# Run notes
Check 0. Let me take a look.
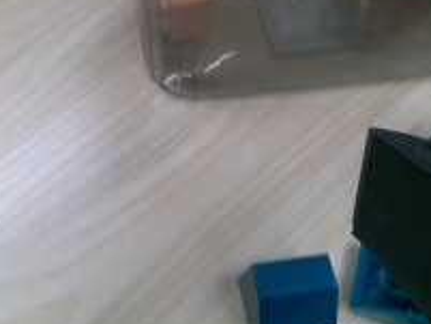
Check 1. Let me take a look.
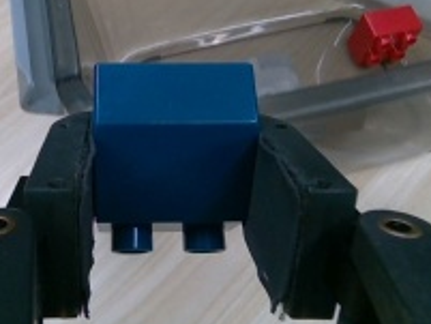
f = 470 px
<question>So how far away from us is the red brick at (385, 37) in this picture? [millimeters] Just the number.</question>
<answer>308</answer>
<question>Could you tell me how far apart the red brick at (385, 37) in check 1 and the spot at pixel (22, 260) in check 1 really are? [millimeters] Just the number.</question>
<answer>294</answer>
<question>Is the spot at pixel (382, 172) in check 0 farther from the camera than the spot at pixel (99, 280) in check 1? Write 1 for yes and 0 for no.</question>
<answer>0</answer>
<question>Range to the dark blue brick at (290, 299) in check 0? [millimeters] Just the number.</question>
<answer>192</answer>
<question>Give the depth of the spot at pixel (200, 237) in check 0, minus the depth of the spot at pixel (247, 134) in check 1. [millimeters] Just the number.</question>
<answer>130</answer>
